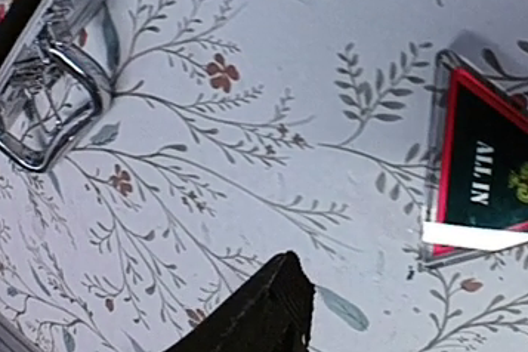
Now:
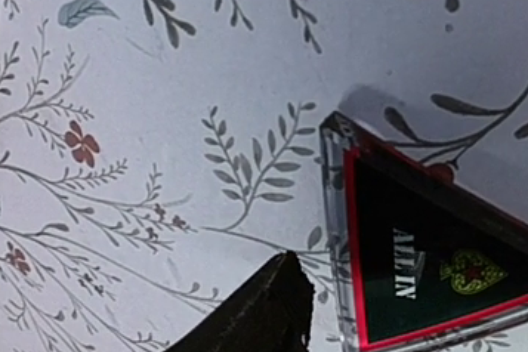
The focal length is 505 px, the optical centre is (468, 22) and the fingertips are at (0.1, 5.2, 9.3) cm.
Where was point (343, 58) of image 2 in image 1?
[457, 11]
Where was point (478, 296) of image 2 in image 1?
out of view
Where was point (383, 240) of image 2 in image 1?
[469, 151]
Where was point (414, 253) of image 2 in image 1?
[492, 163]
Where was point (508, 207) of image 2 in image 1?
out of view
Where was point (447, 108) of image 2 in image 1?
out of view
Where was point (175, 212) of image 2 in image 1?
[296, 130]
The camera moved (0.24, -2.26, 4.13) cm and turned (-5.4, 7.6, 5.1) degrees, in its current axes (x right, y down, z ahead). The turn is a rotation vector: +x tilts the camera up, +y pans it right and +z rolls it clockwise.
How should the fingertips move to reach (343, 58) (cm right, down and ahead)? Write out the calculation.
In image 1: (457, 11)
Lens distortion: small
Without the rotation = (457, 11) rotated by (5.4, -7.6, -5.1) degrees = (386, -33)
Disparity in y = -33 - 58 = -91 px
Pixels from centre = -33 - 22 = -55 px
Depth = (focal length · move down - pixels from centre · move ahead) / disparity = (505 · (-2.26) - (-55) · 4.13) / (-91) = (-1141.3 - (-227.15)) / (-91) = -914.15 / (-91) = 10.0 cm
Right of the camera = (x - centre x) · depth / focal length = (343 - 468) · 10.0 / 505 = -2.5 cm
Down from the camera = (y - centre y) · depth / focal length = (58 - 22) · 10.0 / 505 = 0.7 cm
Offset = (right, down, depth) - fingertips = (-2.5, 0.7, 10.0) - (0.1, 5.2, 9.3) = (-2.6, -4.5, 0.7) cm
Between the fingers? no
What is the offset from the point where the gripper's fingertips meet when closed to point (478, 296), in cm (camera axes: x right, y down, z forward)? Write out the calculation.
In image 1: out of view, so can't triangulate
Depth ≈ 10.0 cm
Right of the camera ≈ 0.2 cm
Down from the camera ≈ 6.0 cm
Offset = (right, down, depth) - fingertips = (0.2, 6.0, 10.0) - (0.1, 5.2, 9.3) = (0.1, 0.8, 0.7) cm
Between the fingers? maybe
